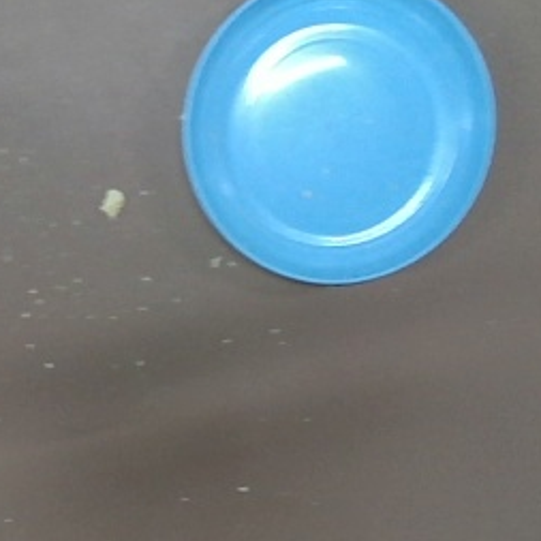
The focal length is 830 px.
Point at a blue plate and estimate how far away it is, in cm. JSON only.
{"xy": [338, 103], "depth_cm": 54.2}
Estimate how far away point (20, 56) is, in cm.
55.0
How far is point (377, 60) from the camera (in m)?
0.535
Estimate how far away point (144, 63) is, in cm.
54.9
